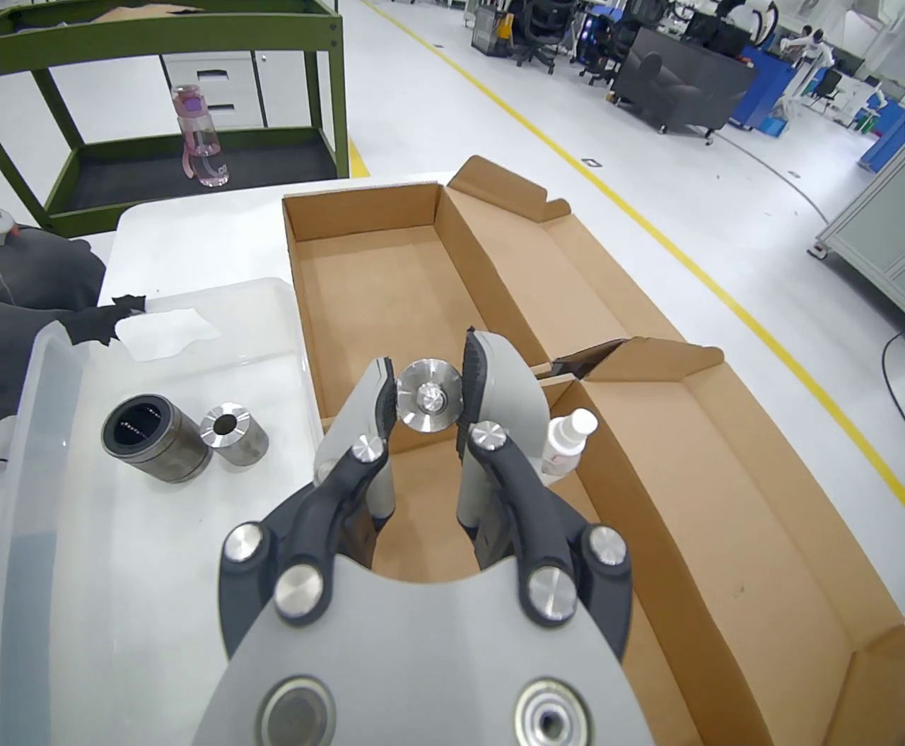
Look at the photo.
> Do you know how wide the dark cylindrical bearing is?
Options: 5.5 centimetres | 1.2 centimetres | 0.6 centimetres | 2.6 centimetres
5.5 centimetres
> Need to know how long the dark cylindrical bearing is before moving on.
Options: 8.3 centimetres | 4.6 centimetres
8.3 centimetres
> Estimate how far from the lens the metal disc is.
Options: 7.4 centimetres | 12.2 centimetres
12.2 centimetres
> Tell me the distance from the viewpoint to the white bottle.
Options: 20.9 centimetres | 10.8 centimetres | 40.4 centimetres
20.9 centimetres
> The dark cylindrical bearing is how far from the camera?
Options: 43.9 centimetres | 12.9 centimetres | 23.8 centimetres | 81.0 centimetres
23.8 centimetres
> From this vantage point, how far off is the smaller silver cylinder?
Options: 26.6 centimetres | 17.7 centimetres
26.6 centimetres
